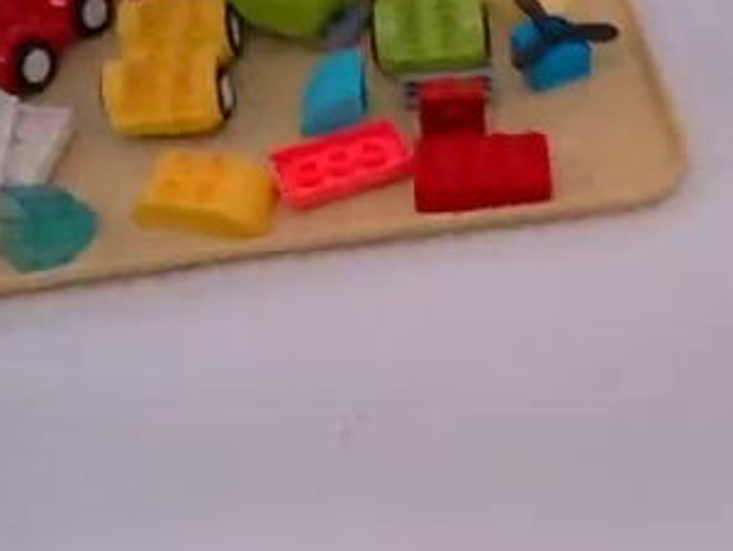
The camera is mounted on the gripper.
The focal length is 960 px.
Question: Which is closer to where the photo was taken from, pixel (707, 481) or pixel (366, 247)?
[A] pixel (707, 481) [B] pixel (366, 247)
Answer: [A] pixel (707, 481)

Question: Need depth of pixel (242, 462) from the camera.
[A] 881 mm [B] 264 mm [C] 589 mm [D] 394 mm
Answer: [D] 394 mm

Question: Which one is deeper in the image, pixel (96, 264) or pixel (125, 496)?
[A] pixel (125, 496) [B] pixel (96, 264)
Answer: [B] pixel (96, 264)

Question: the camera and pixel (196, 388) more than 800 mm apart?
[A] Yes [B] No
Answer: [B] No

